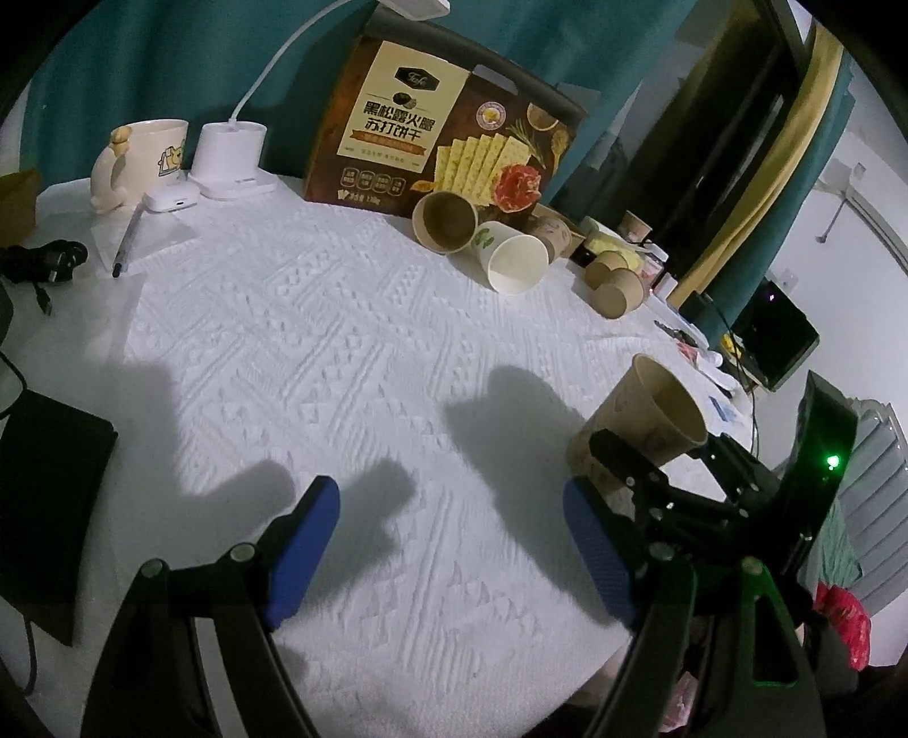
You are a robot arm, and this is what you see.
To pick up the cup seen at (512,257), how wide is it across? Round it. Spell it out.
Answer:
eight centimetres
